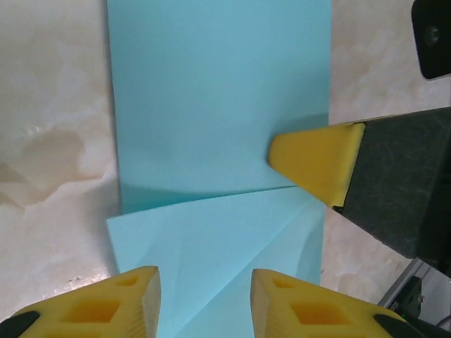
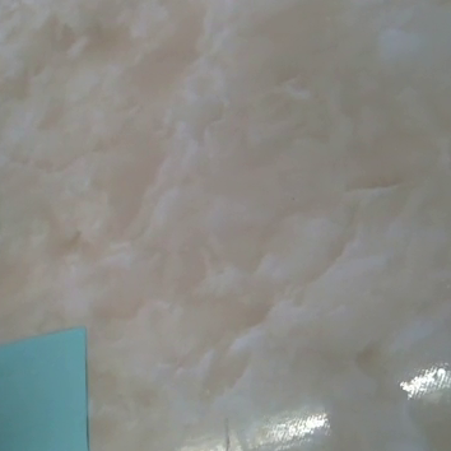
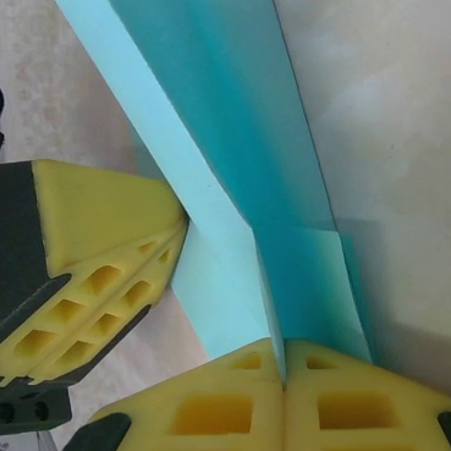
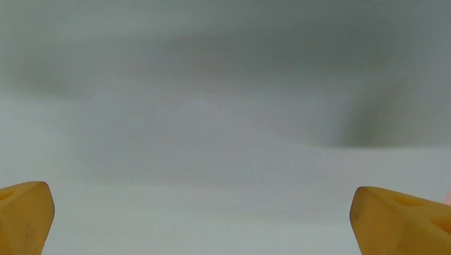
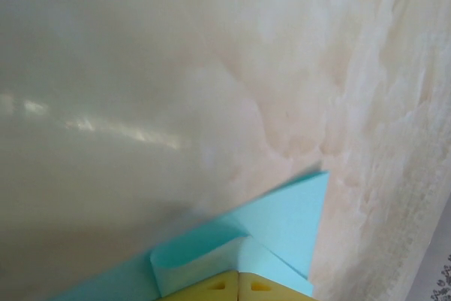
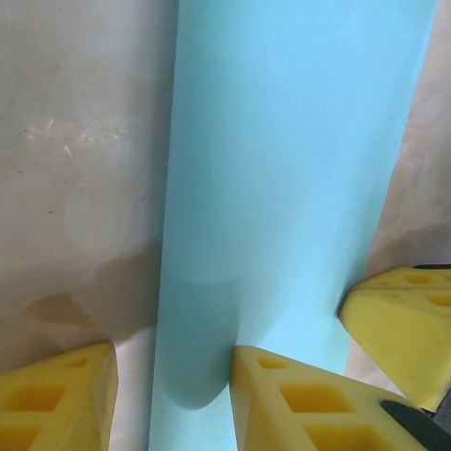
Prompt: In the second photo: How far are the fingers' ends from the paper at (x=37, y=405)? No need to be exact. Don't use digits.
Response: Twenty-one centimetres

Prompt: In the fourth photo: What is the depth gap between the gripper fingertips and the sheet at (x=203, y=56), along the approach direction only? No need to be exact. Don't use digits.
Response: Three centimetres

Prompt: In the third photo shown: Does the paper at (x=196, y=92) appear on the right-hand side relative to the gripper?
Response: No

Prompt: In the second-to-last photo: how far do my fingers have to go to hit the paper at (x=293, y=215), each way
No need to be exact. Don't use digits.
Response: Two centimetres to the right, one centimetre up and two centimetres forward

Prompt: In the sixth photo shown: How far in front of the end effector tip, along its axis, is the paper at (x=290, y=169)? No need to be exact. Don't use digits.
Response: Three centimetres

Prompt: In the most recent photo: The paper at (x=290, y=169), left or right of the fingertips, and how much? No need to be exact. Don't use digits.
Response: Three centimetres to the right

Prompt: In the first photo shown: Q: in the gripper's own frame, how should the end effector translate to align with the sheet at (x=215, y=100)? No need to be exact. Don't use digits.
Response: One centimetre to the right and three centimetres up

